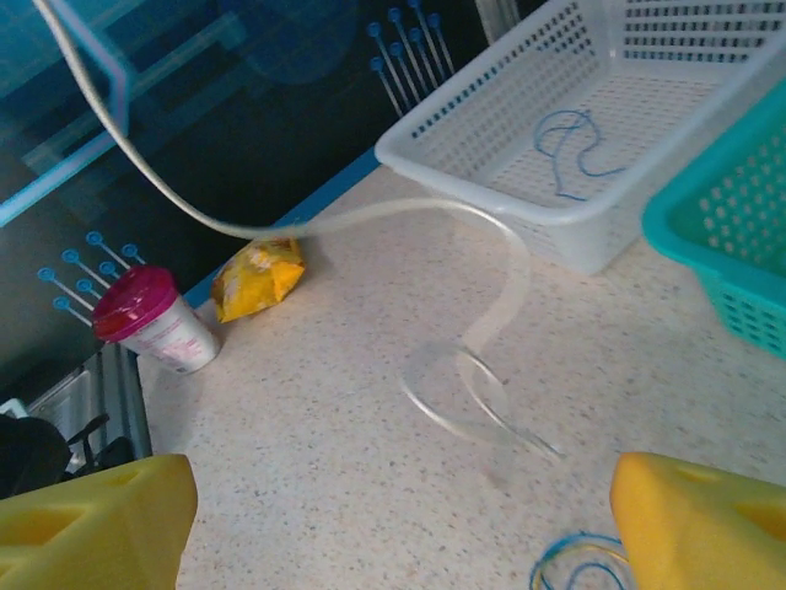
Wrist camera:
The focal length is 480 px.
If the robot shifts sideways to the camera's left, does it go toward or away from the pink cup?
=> toward
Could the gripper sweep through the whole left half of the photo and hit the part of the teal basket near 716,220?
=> no
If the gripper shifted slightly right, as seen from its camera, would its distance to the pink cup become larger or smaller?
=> larger
